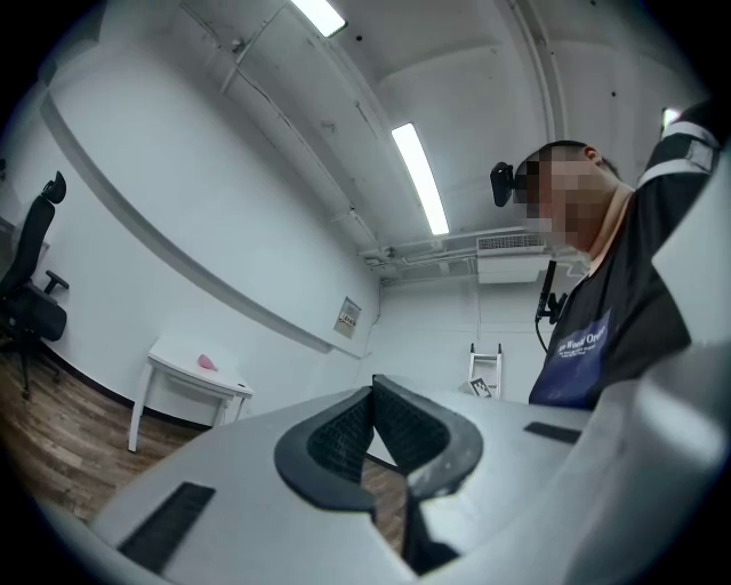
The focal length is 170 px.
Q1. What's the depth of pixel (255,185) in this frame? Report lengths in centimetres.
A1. 139.1 cm

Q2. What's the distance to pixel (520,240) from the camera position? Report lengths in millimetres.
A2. 1540 mm

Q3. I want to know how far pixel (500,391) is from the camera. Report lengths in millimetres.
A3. 1507 mm

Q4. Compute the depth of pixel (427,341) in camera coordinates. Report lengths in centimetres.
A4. 233.8 cm

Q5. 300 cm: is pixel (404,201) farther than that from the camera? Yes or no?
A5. no

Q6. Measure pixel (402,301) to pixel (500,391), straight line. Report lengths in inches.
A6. 77.7 in

